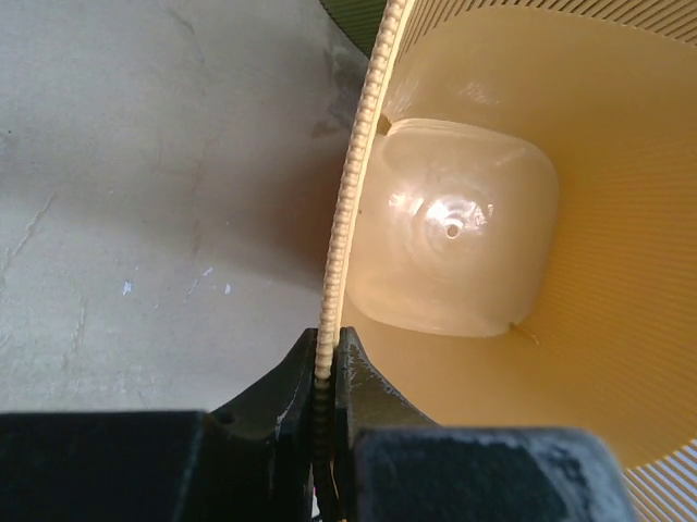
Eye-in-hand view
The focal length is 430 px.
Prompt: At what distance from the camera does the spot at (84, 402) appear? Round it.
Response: The camera is separated from the spot at (84, 402) by 0.25 meters.

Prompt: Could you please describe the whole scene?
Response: The scene is viewed from above, with an empty orange plastic container on the right and a worn grey surface on the left. Two dark gripper jaws at the bottom hold the container's beaded rim between them. A small part of a green ribbed object is visible at the top edge.

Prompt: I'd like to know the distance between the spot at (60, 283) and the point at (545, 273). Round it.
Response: Taking depth into account, the spot at (60, 283) and the point at (545, 273) are 0.31 meters apart.

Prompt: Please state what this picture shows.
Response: The picture shows a dark gripper closed on the rim of an orange plastic basket above a grey, marked surface.

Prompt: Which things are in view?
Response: In view are an orange basket, dark gripper jaws, a scuffed grey surface and part of a green object at the top edge.

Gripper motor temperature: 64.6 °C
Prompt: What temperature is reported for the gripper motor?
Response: The reported gripper motor temperature is 64.6 °C.

